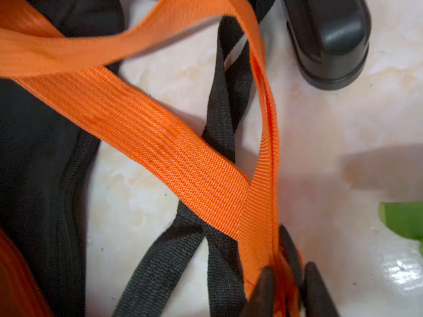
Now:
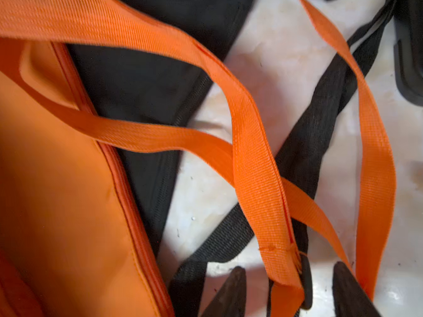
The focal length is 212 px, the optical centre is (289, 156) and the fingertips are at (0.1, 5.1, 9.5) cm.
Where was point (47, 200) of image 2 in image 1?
out of view
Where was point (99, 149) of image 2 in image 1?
out of view
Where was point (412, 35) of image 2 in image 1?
[290, 12]
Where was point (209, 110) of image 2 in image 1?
[105, 163]
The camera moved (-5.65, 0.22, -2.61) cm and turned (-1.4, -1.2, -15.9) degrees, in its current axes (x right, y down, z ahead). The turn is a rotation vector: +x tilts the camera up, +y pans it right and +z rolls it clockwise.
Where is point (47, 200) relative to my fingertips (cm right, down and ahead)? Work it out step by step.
Match in image 1: out of view, so can't triangulate
Estimated depth ≈ 16.1 cm
Right of the camera ≈ -18.4 cm
Down from the camera ≈ 3.1 cm
From the fingertips = (right, down, depth) − fingertips = (-18.4, 3.1, 16.1) − (0.1, 5.1, 9.5) = (-18.5, -2.0, 6.6) cm
Would closing now pinch that exact spot? no
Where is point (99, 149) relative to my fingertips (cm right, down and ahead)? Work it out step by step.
Match in image 1: out of view, so can't triangulate
Estimated depth ≈ 16.3 cm
Right of the camera = (x − centre x) × depth / focal length = (99 − 289) × 16.3 / 212 = -14.6 cm
Down from the camera = (y − centre y) × depth / focal length = (149 − 156) × 16.3 / 212 = -0.5 cm
From the fingertips = (right, down, depth) − fingertips = (-14.6, -0.5, 16.3) − (0.1, 5.1, 9.5) = (-14.7, -5.6, 6.8) cm
Would closing now pinch that exact spot? no
